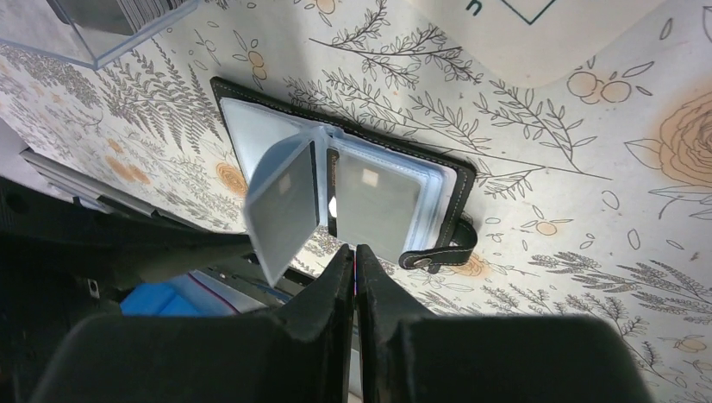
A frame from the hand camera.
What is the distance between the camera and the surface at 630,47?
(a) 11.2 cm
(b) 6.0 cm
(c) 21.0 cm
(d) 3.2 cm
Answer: a
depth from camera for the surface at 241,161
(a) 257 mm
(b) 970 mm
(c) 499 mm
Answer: a
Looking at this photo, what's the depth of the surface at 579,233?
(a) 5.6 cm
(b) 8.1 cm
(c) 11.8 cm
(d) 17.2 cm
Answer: d
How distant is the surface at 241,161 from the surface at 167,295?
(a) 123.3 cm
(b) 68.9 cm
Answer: b
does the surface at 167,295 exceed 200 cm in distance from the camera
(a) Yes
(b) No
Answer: b
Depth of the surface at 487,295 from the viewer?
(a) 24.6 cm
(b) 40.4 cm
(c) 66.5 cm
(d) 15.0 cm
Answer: a
